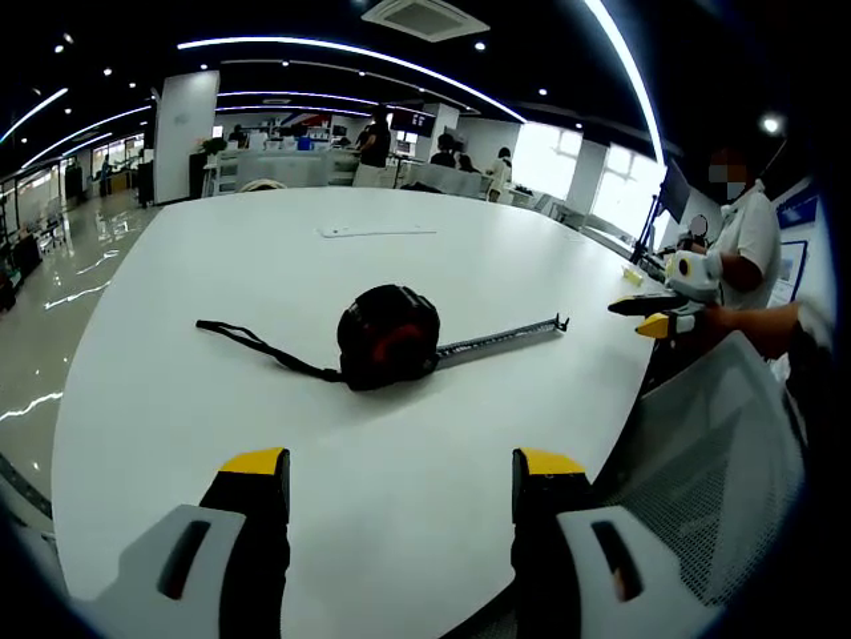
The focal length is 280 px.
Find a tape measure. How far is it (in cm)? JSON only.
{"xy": [388, 332], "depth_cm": 20.8}
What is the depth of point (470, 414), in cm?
24.1
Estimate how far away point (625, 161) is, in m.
3.761
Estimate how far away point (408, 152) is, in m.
3.326
